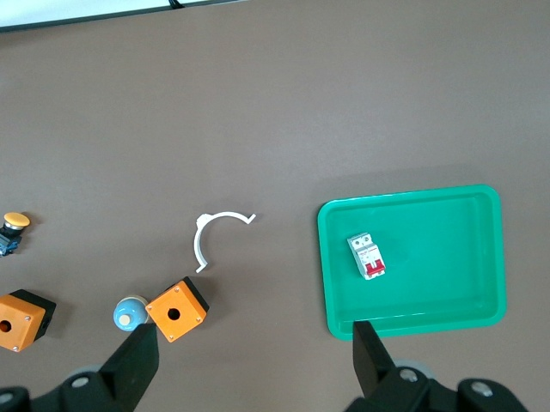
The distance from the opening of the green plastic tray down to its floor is 0.023 m.
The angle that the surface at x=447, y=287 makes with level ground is 0 deg.
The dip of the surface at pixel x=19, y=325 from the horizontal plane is 3 deg.
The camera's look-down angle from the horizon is 86 deg.
